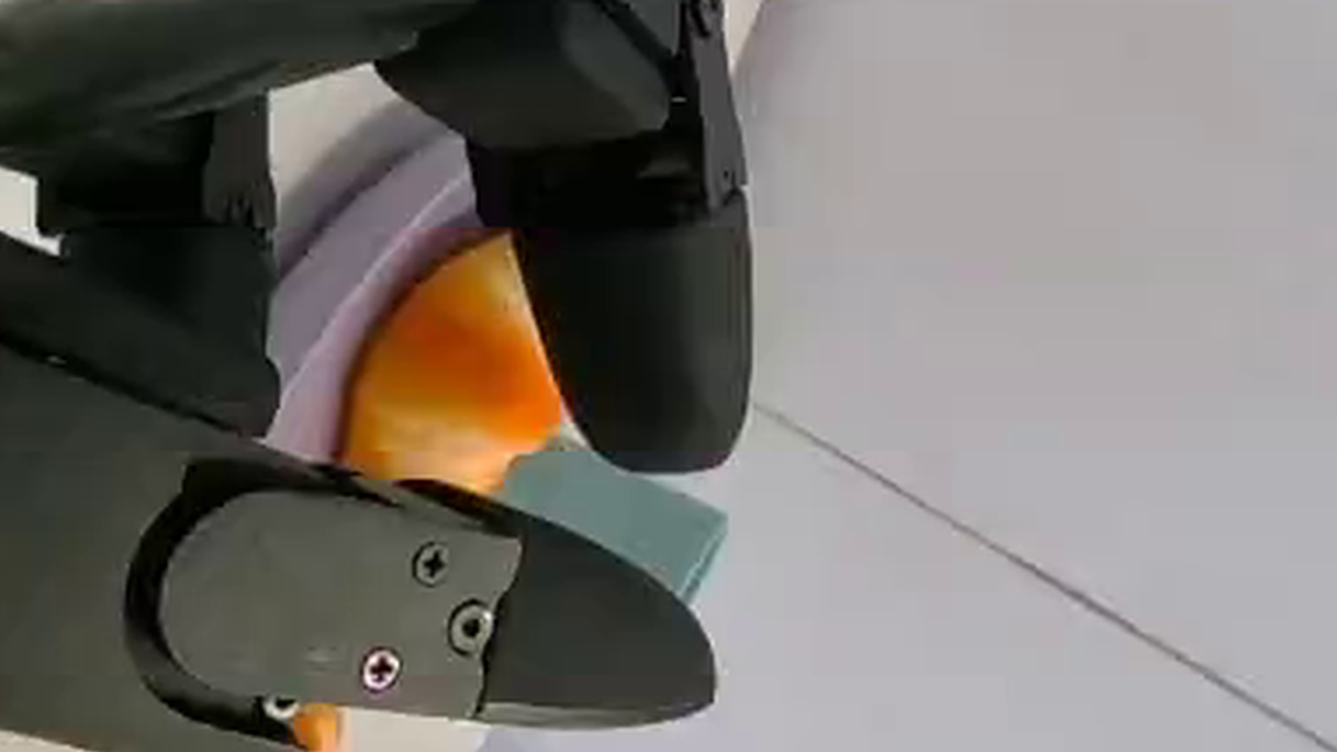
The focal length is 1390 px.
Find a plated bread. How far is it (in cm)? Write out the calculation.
Location: (435, 372)
Endpoints: (385, 311), (526, 452)
Size in the image = sqrt((526 - 385)^2 + (452 - 311)^2) = 199 px
Actual size: about 5.9 cm
Depth = focal length * actual size / size in the image = 1390 * 5.9 / 199 = 41.2 cm
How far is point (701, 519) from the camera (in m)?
0.607
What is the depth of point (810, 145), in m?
0.669
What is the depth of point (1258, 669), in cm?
64.2
